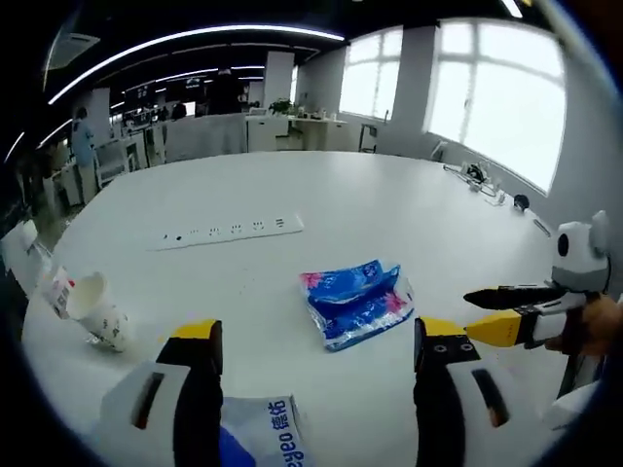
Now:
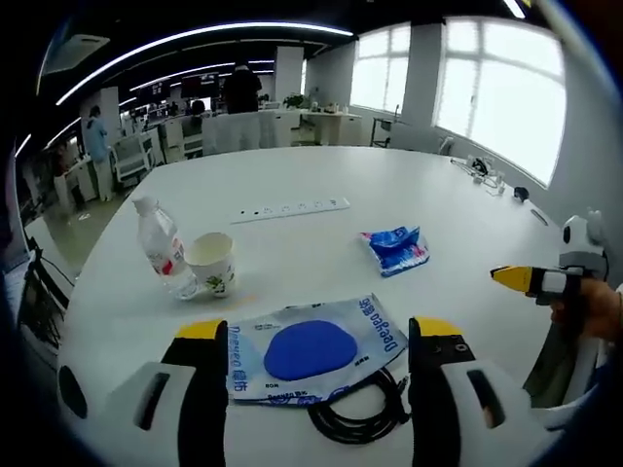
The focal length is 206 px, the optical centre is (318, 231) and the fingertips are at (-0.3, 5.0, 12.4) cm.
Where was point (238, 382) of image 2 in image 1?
out of view
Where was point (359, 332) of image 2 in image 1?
[261, 451]
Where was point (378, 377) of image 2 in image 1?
out of view
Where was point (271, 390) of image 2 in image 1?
out of view
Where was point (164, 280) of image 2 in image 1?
[65, 323]
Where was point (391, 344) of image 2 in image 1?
out of view
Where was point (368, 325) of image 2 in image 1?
[274, 446]
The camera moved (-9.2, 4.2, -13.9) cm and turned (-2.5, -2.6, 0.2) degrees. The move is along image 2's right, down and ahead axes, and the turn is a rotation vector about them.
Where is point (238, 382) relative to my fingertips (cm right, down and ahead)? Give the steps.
Match in image 1: out of view, so can't triangulate
Depth: about 16.7 cm
Right of the camera: about -8.7 cm
Down from the camera: about 16.6 cm
From the fingertips = (right, down, depth) - fingertips = (-8.7, 16.6, 16.7) - (-0.3, 5.0, 12.4) = (-8.4, 11.6, 4.3) cm
Between the fingers? no
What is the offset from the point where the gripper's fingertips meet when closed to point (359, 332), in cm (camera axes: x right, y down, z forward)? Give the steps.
Match in image 1: (261, 451)
Lens distortion: too large to triangulate
Depth: about 23.0 cm
Right of the camera: about 5.1 cm
Down from the camera: about 12.5 cm
From the fingertips = (right, down, depth) - fingertips = (5.1, 12.5, 23.0) - (-0.3, 5.0, 12.4) = (5.4, 7.5, 10.6) cm
Between the fingers? no
